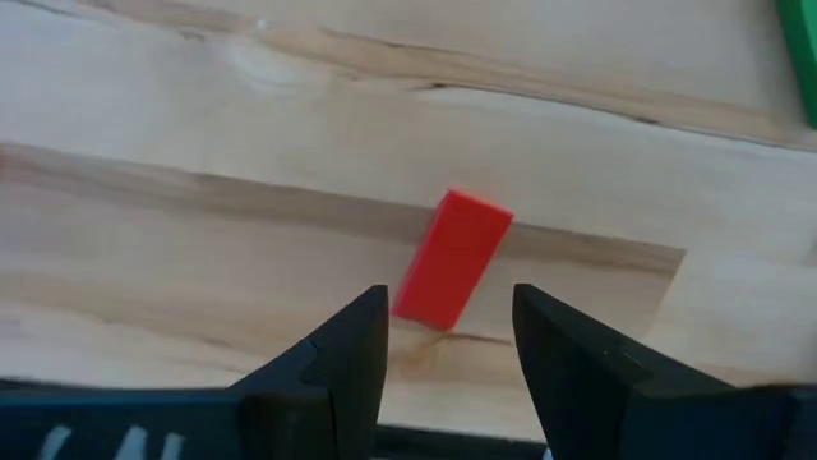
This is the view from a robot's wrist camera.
From the end effector fingertips to the red eraser @ (453, 257) it is 21 millimetres.
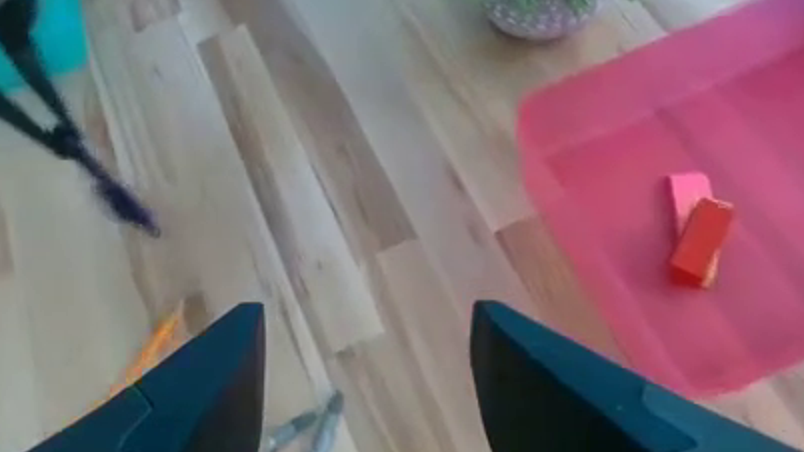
From the end effector fingertips to the pink bin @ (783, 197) it is 395 millimetres.
